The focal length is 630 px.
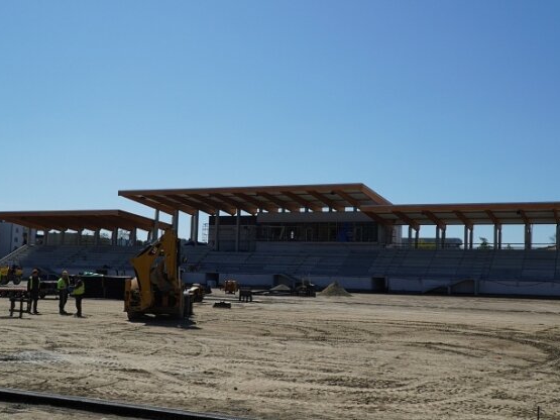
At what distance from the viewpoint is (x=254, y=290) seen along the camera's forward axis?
5176 centimetres

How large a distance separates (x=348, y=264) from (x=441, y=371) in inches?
2002

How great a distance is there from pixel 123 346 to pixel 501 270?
46928 millimetres

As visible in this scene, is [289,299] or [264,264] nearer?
[289,299]

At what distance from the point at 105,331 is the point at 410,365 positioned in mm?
9795

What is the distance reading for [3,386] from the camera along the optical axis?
10383 millimetres

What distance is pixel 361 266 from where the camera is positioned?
61.9 meters

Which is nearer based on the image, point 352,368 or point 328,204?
point 352,368

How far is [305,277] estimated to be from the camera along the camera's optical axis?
199ft

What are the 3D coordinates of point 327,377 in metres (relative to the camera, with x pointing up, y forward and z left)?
(-3.08, 11.59, -0.88)

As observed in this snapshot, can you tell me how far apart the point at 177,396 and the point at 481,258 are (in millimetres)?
53227

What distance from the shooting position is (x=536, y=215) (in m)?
57.8

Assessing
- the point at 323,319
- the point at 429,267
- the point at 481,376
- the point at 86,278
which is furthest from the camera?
the point at 429,267

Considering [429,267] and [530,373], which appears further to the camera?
[429,267]

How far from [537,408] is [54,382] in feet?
25.3

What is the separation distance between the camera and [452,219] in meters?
62.6

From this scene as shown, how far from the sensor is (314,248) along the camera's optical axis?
68847 mm

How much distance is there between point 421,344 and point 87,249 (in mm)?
68879

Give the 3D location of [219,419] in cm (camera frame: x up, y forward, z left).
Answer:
(-270, 815, 78)

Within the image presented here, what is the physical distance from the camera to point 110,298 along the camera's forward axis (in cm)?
3662

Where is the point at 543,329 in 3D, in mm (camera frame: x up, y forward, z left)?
(-4188, 21765, -9220)

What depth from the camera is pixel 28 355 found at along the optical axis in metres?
13.6

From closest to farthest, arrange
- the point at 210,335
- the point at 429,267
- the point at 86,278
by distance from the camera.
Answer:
the point at 210,335 → the point at 86,278 → the point at 429,267
